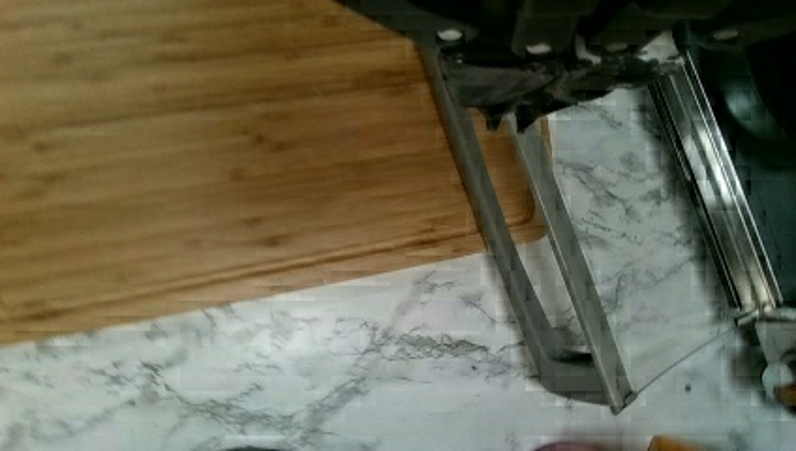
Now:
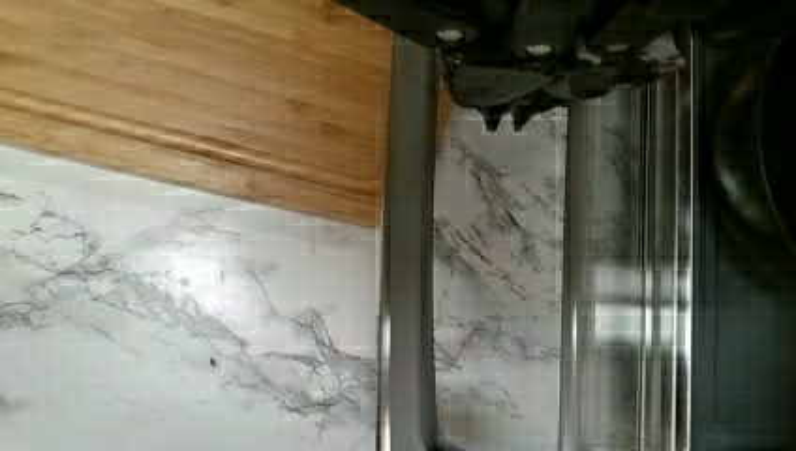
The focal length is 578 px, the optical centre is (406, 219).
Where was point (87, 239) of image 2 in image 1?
[369, 325]
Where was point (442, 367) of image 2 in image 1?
[609, 311]
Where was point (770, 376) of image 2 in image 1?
out of view
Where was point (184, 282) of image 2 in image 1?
[436, 326]
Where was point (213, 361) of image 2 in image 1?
[473, 367]
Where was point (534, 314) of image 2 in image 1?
[650, 251]
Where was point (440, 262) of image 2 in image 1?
[578, 244]
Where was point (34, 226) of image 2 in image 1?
[335, 331]
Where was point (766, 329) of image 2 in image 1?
out of view
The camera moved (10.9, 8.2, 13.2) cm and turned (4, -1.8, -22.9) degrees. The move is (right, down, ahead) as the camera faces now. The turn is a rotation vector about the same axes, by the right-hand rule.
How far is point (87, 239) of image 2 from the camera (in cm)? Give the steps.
In image 1: (369, 325)
Lens distortion: small
Corrected for the turn = (369, 325) rotated by (-4, 1.8, 22.9) degrees = (340, 346)
Disparity in x = 340 − 87 = 253 px
Pixels from centre = 340 − 406 = -66 px
Depth = (focal length × move right − pixels from centre × move ahead) / disparity = (578 × 10.9 − (-66) × 13.2) / 253 = (6300.2 − (-871.2)) / 253 = 7171.4 / 253 = 28.3 cm
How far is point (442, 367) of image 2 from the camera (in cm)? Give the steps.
In image 1: (609, 311)
Lens distortion: small
Corrected for the turn = (609, 311) rotated by (-4, 1.8, 22.9) degrees = (571, 431)
Disparity in x = 571 − 442 = 129 px
Pixels from centre = 571 − 406 = 165 px
Depth = (focal length × move right − pixels from centre × move ahead) / disparity = (578 × 10.9 − 165 × 13.2) / 129 = (6300.2 − 2178) / 129 = 4122.2 / 129 = 32.0 cm
